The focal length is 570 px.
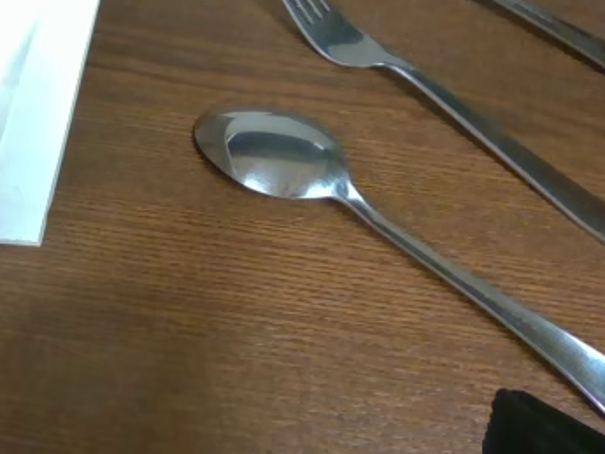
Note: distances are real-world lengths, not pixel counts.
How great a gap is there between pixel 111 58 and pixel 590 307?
218mm

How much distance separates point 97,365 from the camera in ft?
0.590

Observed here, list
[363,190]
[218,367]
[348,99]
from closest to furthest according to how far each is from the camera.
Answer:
[218,367]
[363,190]
[348,99]

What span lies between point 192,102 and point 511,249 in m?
0.142

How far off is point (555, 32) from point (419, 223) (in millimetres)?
146

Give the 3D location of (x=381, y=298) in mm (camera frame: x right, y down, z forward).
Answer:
(28, 26, 215)

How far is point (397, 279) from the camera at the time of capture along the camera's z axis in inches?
8.65

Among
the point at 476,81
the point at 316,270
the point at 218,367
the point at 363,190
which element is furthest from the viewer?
the point at 476,81

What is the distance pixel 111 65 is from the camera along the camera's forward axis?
0.240 metres

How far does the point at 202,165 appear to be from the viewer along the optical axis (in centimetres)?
22.5

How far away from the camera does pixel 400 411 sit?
0.646 ft

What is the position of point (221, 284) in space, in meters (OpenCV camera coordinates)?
(-0.029, 0.021, 0.203)

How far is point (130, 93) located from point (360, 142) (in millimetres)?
100

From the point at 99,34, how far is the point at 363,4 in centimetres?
13.3

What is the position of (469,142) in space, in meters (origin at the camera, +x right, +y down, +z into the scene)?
(0.071, -0.037, 0.260)

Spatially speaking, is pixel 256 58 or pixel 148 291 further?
pixel 256 58

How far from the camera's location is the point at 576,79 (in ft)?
0.963

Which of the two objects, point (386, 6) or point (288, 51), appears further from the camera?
point (386, 6)

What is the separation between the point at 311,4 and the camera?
0.928 feet

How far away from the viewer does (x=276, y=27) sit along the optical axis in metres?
0.271

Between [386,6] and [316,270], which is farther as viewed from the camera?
[386,6]

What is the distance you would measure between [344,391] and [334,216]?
67 millimetres

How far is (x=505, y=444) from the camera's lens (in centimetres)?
9.6
